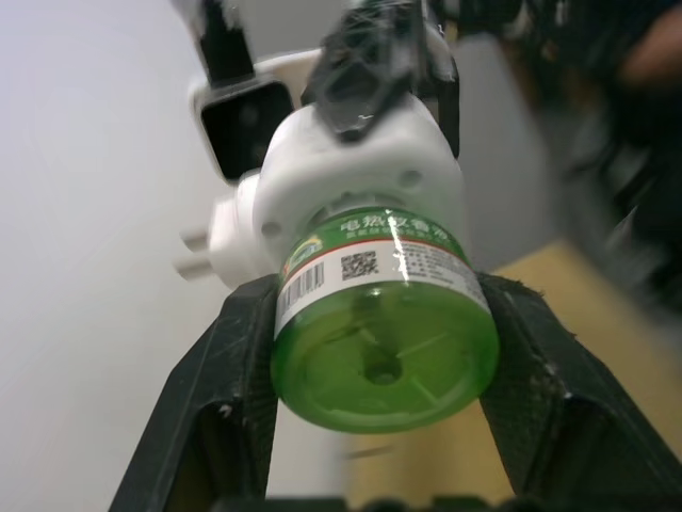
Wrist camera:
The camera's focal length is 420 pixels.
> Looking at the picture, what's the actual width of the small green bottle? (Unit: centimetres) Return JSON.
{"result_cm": 3.7}
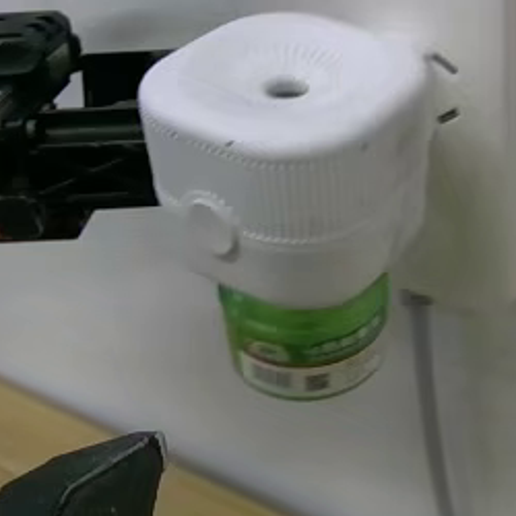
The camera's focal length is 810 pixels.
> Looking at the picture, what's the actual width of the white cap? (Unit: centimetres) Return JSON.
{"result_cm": 6.2}
